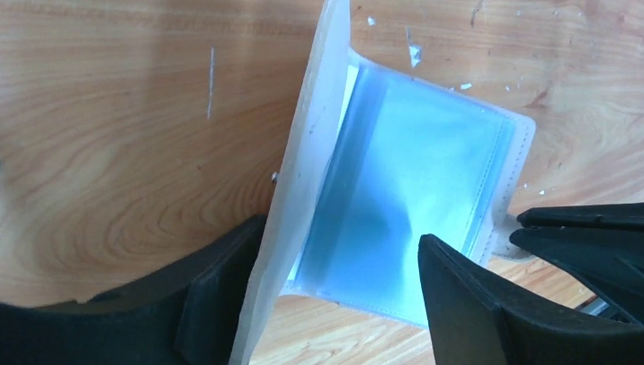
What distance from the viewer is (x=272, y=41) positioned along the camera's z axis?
0.455ft

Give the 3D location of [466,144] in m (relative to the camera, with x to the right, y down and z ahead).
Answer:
(0.059, -0.015, 0.155)

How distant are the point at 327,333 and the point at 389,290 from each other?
48mm

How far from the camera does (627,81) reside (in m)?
0.307

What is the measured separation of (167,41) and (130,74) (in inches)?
0.59

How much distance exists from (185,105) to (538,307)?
4.49 inches

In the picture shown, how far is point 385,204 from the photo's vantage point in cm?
15.6

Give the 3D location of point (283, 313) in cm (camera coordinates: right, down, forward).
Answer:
(-1.7, 5.8, 17.2)

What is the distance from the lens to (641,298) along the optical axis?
14.8 centimetres

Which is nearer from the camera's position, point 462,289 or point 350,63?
point 462,289

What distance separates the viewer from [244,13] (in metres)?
0.131

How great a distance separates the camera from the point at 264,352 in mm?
172

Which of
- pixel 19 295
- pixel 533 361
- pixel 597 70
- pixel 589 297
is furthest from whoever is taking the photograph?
pixel 589 297

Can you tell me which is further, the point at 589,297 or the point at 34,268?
the point at 589,297

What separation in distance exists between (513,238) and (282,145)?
10.2cm

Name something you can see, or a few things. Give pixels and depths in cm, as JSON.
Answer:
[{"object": "card holder", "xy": [402, 167], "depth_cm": 15.4}]

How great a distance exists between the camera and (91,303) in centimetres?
7.7

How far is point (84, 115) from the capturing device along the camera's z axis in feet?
0.375
